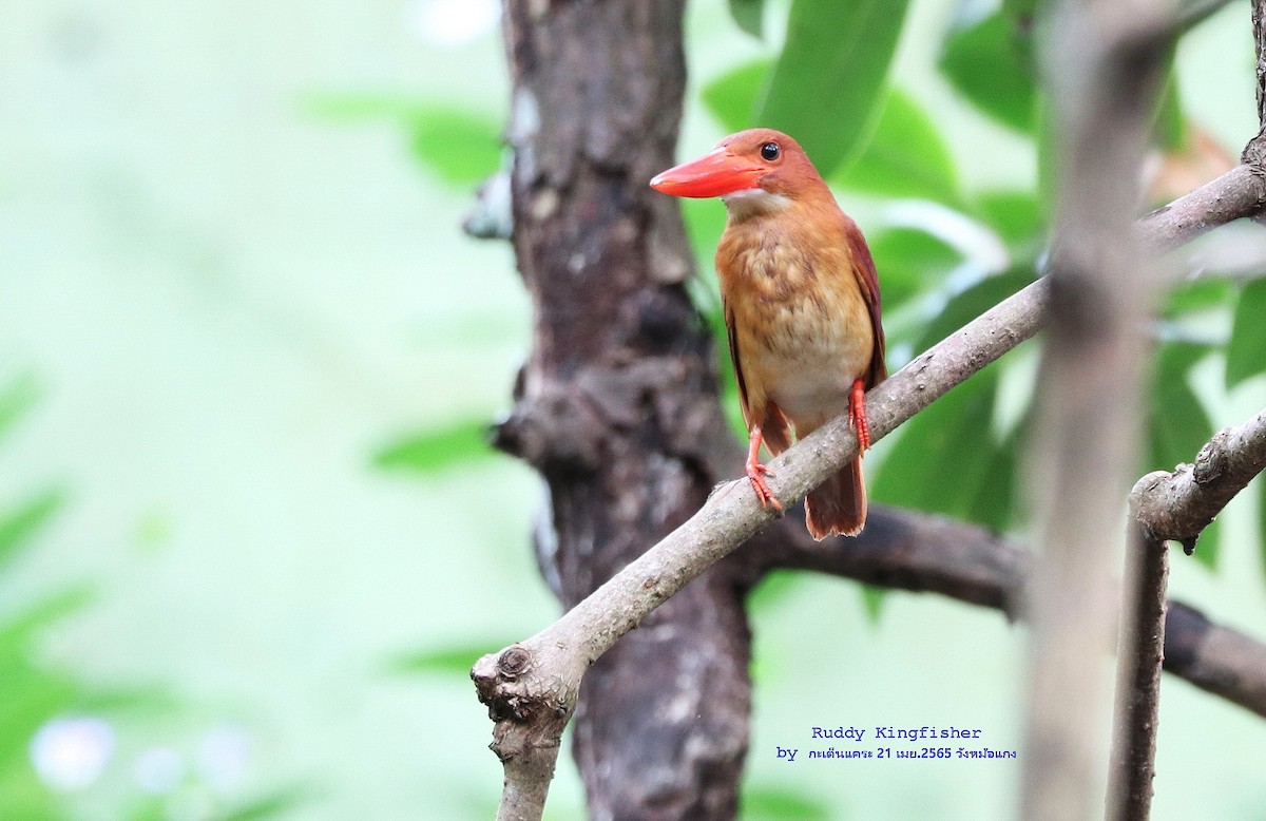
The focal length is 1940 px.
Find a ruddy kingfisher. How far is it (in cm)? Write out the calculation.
Location: (791, 307)
Endpoints: (753, 128), (844, 535)
Size in the image = sqrt((844 - 753)^2 + (535 - 128)^2) = 417 px
Actual size: about 17.0 cm
Depth = focal length * actual size / size in the image = 1940 * 17.0 / 417 = 79.1 cm
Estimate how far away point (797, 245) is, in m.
0.78
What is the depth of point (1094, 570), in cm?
41.0
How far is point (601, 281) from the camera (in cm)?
97.8
